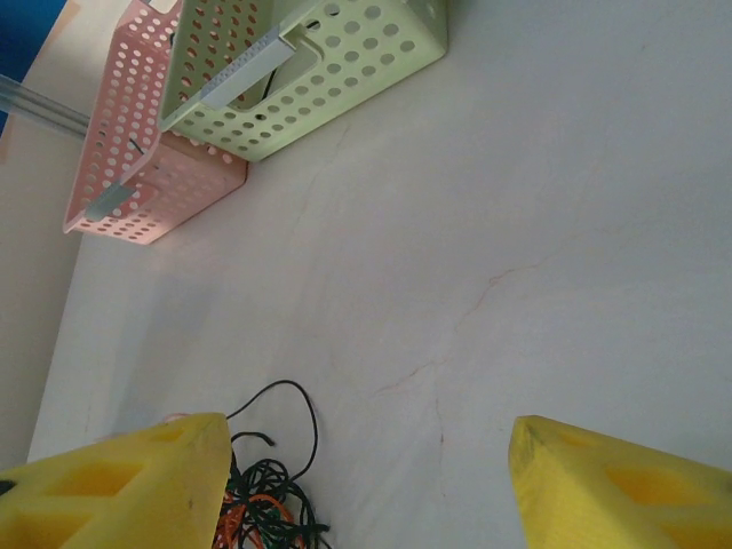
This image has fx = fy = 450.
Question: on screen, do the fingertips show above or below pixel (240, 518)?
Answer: Above.

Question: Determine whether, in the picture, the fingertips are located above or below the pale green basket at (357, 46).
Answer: Below.

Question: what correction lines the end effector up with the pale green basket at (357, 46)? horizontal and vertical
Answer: Left by 7 millimeters, up by 74 millimeters.

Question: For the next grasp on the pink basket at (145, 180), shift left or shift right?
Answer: Left.

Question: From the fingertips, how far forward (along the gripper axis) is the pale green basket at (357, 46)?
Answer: Around 216 millimeters.

